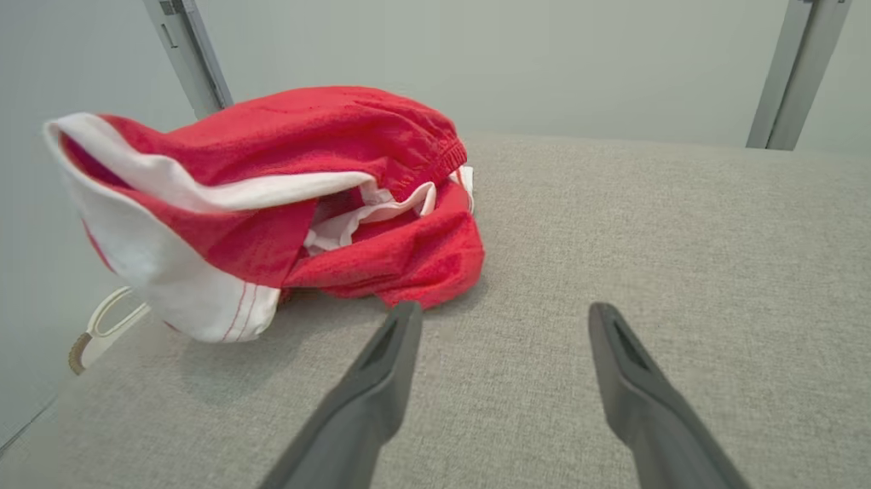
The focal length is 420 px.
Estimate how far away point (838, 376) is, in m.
0.19
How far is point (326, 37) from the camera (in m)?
0.69
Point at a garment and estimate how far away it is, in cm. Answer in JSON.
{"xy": [299, 192], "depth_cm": 19.5}
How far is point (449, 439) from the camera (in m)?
0.18
